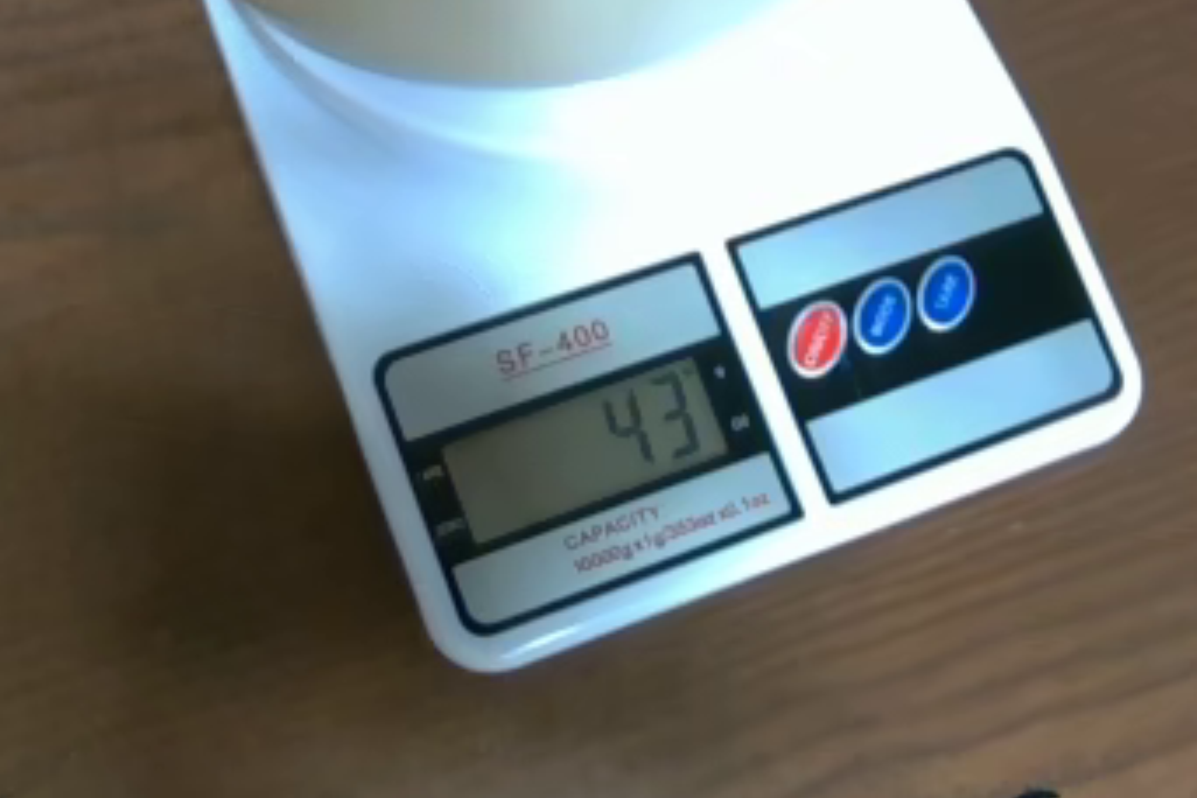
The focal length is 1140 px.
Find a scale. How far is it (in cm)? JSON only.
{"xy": [715, 313], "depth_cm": 22.1}
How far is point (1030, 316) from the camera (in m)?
0.227
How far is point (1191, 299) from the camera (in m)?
0.250
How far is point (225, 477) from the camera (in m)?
0.227
